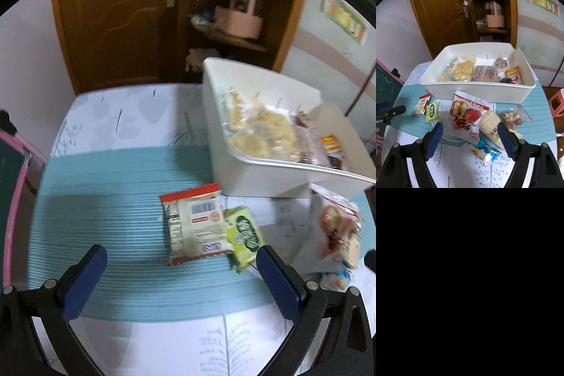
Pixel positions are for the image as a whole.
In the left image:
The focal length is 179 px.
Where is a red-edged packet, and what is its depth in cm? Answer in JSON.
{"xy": [195, 228], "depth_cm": 18.4}
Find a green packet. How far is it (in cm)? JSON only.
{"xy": [244, 234], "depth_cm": 18.6}
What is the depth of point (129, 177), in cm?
23.2
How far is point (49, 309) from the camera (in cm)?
4.5
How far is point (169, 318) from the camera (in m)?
0.158
